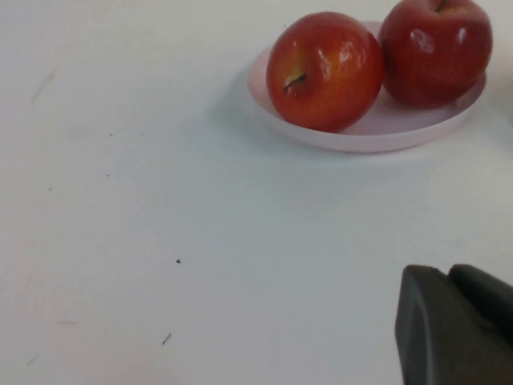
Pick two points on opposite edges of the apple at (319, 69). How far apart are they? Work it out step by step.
True size ≈ 7.7 cm
Edges: (269, 57), (381, 85)
Apparent size = sqrt((381 - 269)^2 + (85 - 57)^2) = 115 px
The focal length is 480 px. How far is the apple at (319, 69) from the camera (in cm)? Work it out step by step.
Depth = focal length * true size / apparent size = 480 * 7.7 / 115 = 32.1 cm
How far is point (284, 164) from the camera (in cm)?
34.6
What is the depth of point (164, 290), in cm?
27.3
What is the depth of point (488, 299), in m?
0.093
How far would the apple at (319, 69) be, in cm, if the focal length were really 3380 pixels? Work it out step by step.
Depth = focal length * true size / apparent size = 3380 * 7.7 / 115 = 226.3 cm
